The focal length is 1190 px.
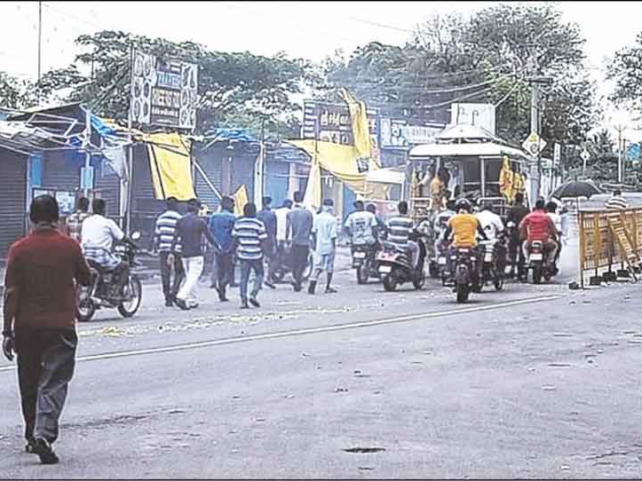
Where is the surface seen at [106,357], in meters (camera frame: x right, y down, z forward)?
(-2.42, 1.31, 13.34)

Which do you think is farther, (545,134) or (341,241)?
(545,134)

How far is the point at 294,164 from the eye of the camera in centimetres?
3956

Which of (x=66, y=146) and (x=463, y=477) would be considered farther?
(x=66, y=146)

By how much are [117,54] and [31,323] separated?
3381 cm

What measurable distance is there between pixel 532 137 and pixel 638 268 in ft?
27.4

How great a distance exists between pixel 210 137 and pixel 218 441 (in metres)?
24.7

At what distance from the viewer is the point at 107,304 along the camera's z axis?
693 inches

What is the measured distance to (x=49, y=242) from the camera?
803 centimetres

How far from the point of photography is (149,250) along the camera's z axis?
26952 millimetres

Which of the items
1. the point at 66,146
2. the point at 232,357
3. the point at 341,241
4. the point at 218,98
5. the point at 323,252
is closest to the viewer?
the point at 232,357

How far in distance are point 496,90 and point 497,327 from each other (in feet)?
103

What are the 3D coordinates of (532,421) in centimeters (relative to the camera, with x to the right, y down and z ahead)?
(169, 145, 955)

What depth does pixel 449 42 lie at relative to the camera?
33.7 m

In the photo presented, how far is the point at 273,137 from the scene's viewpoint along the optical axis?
1715 inches

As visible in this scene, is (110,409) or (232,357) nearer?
(110,409)

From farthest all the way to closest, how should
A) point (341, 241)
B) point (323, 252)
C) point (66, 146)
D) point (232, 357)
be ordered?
point (341, 241), point (66, 146), point (323, 252), point (232, 357)

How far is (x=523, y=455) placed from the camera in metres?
8.18

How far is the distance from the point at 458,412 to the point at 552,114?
3760 centimetres

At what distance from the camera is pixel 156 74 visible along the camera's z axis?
88.7 ft

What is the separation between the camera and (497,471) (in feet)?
25.0

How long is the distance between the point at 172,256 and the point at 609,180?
2962 cm

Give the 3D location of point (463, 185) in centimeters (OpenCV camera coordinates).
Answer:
(322, -126, 2700)
